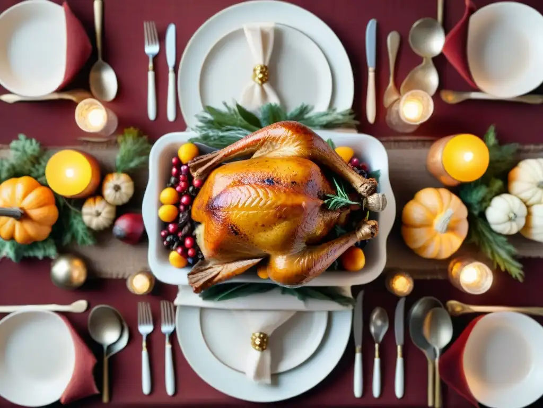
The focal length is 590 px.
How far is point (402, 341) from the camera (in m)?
1.111
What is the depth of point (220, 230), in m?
0.867
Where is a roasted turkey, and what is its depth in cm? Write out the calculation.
Position in the image: (273, 207)
Endpoints: (196, 237), (374, 178)
Span in the image = sqrt((374 - 196)^2 + (237 - 178)^2) = 188 px
True span ≈ 27.9 cm
Distance from the camera = focal length * true span / span in the image = 590 * 27.9 / 188 = 87.6 cm
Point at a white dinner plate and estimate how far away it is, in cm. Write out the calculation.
Position in the image: (278, 381)
Endpoints: (185, 357), (336, 362)
Span in the image = sqrt((336 - 185)^2 + (362 - 357)^2) = 151 px
True span ≈ 28.4 cm
Distance from the camera = focal length * true span / span in the image = 590 * 28.4 / 151 = 111.0 cm
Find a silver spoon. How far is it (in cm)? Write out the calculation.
Position in the image: (105, 336)
Endpoints: (104, 304), (107, 401)
Span in the image = sqrt((107 - 104)^2 + (401 - 304)^2) = 97 px
True span ≈ 18.4 cm
Distance from the camera = focal length * true span / span in the image = 590 * 18.4 / 97 = 111.9 cm
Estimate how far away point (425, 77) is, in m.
1.120
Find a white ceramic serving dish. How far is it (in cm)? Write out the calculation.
Position in the image: (326, 278)
Endpoints: (142, 211), (394, 213)
Span in the image = sqrt((394 - 142)^2 + (213 - 211)^2) = 252 px
True span ≈ 41.7 cm
Distance from the camera = focal length * true span / span in the image = 590 * 41.7 / 252 = 97.6 cm
